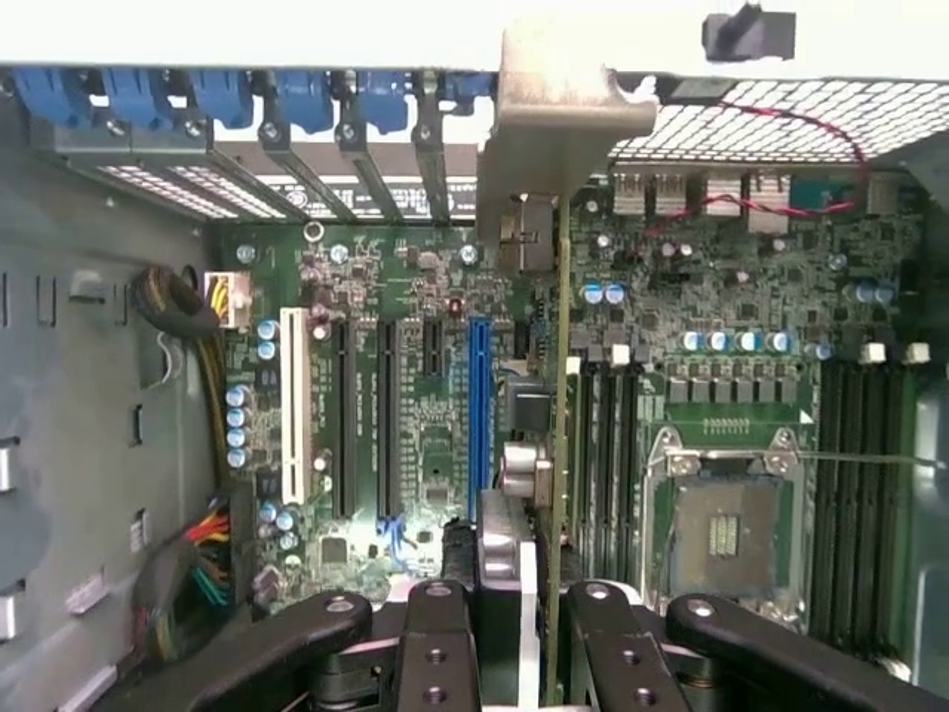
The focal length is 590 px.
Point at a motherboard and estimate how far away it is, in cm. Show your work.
Location: (393, 356)
Opposite edges: (230, 389), (897, 405)
Size in pixels = sqrt((897 - 230)^2 + (405 - 389)^2) = 667 px
Physical size: about 30.5 cm
Distance from the camera = focal length * physical size / size in pixels = 590 * 30.5 / 667 = 27.0 cm
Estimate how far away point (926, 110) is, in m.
0.17
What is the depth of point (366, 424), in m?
0.27
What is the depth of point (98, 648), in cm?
18.5
